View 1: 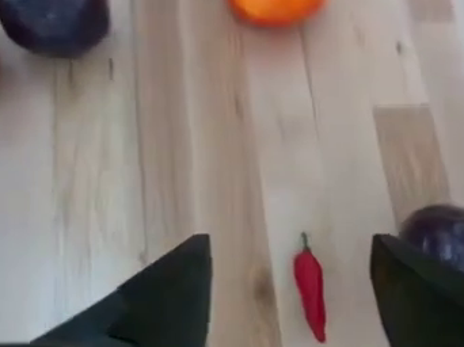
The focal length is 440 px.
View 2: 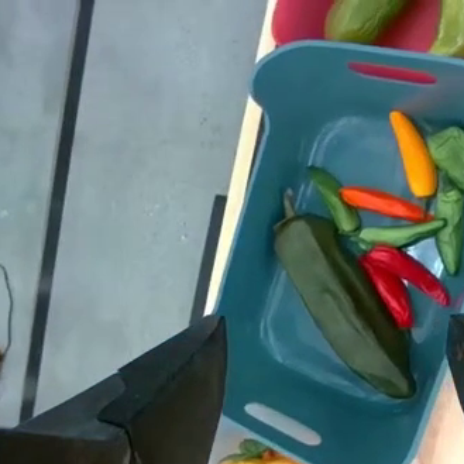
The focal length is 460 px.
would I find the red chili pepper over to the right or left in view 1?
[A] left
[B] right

B

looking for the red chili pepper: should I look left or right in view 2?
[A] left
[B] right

B

